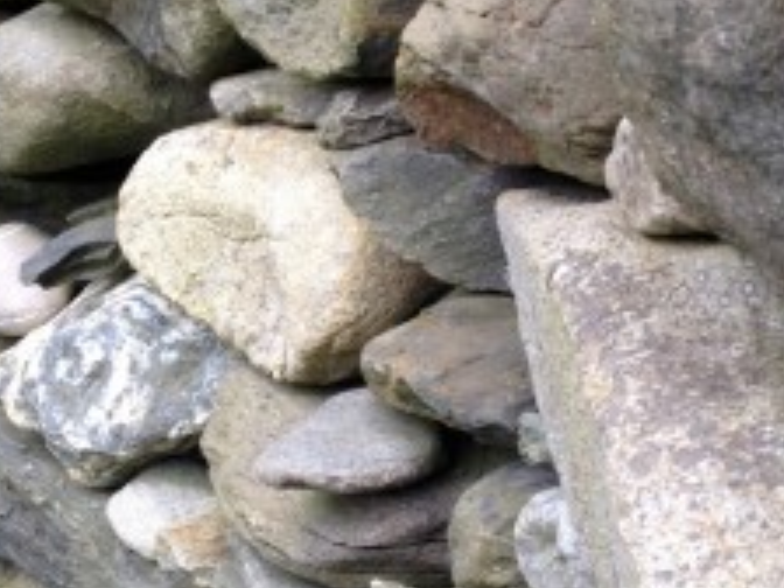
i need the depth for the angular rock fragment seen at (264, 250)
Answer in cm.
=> Looks like 191.8 centimetres.
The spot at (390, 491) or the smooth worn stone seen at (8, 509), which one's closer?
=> The spot at (390, 491).
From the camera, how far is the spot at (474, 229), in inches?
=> It's about 70.5 inches away.
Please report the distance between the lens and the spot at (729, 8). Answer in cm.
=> Estimated at 133.5 centimetres.
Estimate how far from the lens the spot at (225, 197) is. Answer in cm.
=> Estimated at 194.5 centimetres.
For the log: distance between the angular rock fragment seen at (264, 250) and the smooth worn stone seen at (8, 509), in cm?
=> Approximately 40.3 centimetres.
